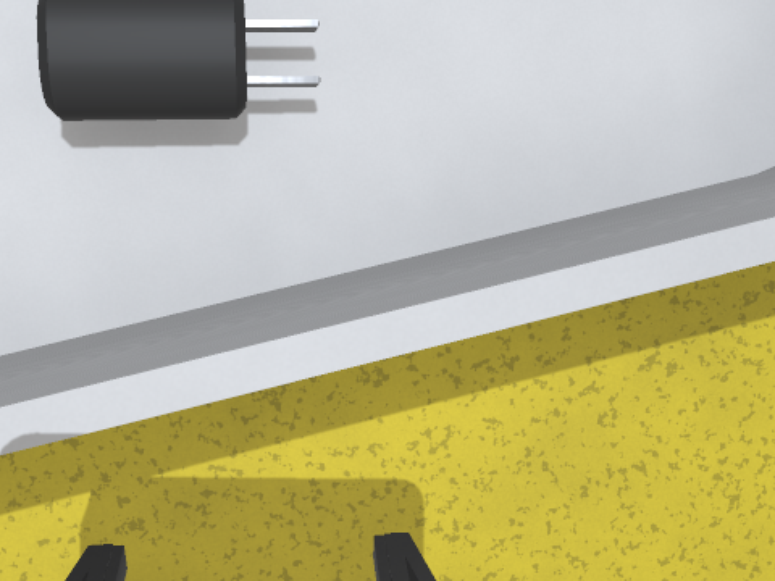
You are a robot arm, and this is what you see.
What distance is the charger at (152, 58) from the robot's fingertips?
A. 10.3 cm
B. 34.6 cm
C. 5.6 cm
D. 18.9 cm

A. 10.3 cm

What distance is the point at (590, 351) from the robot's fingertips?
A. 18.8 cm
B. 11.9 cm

B. 11.9 cm

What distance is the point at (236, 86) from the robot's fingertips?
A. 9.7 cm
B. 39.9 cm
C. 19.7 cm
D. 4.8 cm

A. 9.7 cm

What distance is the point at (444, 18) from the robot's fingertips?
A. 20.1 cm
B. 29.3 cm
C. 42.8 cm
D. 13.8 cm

D. 13.8 cm

